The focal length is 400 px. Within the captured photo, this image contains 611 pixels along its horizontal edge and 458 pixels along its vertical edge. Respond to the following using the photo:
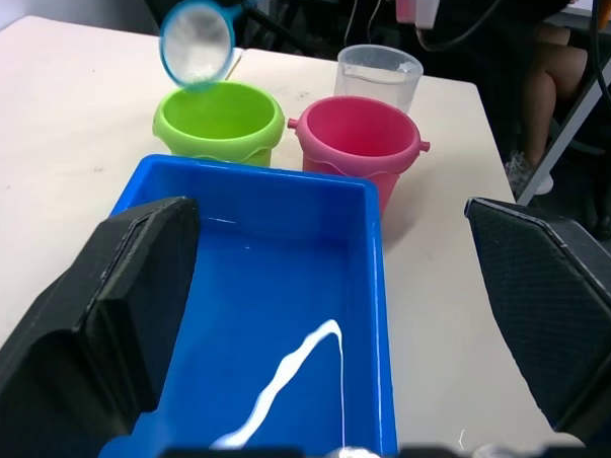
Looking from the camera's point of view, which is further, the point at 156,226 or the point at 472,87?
the point at 472,87

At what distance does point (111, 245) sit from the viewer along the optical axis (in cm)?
6.6

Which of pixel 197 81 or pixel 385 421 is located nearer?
pixel 385 421

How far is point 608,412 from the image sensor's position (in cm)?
6.0

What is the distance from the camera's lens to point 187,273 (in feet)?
0.296

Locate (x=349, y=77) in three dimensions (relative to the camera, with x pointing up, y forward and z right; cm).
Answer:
(14.8, 38.7, 4.3)

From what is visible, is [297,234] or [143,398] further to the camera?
[297,234]

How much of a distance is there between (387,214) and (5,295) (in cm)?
33.4

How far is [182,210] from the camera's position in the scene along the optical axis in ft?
0.281

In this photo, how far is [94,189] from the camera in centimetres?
38.3

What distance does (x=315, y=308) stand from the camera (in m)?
0.297

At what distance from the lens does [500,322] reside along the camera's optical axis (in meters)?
0.086

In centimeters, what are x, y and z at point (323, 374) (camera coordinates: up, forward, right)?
(-9.6, 26.0, 1.2)

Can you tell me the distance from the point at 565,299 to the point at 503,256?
20 millimetres

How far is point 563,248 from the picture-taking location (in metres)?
0.066

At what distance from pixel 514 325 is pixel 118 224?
3.14 inches

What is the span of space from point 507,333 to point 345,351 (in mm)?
198
